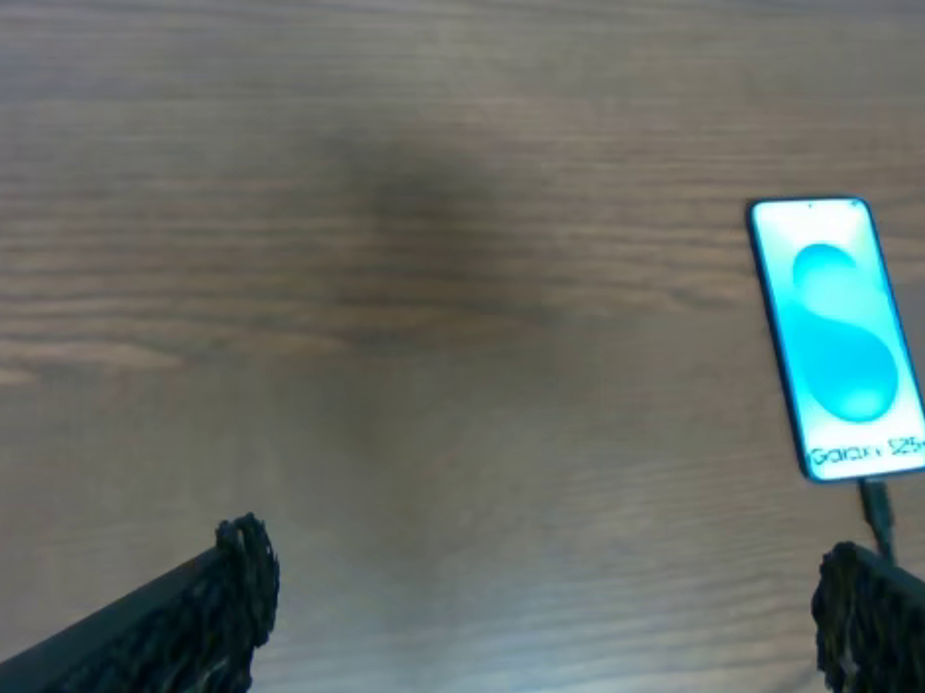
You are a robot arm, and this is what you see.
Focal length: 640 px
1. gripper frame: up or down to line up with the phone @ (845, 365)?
down
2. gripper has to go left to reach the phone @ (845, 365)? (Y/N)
N
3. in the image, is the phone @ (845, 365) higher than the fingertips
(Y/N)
Y
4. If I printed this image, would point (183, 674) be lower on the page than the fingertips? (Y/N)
Y
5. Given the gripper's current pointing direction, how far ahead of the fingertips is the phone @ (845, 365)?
~232 millimeters
